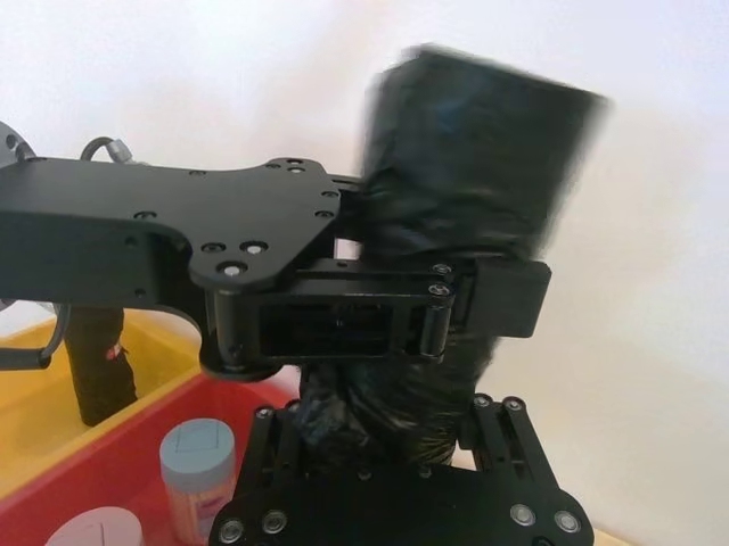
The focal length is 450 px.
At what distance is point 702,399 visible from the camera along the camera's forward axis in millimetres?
243

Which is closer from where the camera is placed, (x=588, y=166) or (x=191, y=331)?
(x=588, y=166)

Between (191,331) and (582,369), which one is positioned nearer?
(582,369)

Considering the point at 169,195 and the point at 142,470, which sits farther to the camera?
the point at 142,470

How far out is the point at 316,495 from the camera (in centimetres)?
10.5

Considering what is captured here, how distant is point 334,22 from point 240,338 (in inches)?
9.99

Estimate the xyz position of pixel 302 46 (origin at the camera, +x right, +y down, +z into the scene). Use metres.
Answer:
(-0.041, -0.149, 0.294)

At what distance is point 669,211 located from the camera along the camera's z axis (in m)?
0.222

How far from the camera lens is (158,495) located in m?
0.361

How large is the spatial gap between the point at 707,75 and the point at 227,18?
293mm

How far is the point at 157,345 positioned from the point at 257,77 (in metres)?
0.273

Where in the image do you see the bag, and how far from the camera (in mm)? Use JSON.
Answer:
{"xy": [477, 149], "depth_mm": 102}

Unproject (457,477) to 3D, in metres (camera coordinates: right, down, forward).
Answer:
(0.023, 0.051, 0.111)

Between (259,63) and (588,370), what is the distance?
297mm

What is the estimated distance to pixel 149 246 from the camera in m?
0.105

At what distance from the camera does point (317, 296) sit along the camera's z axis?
0.089 m

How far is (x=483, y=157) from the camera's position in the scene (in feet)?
0.337

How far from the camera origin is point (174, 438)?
314mm
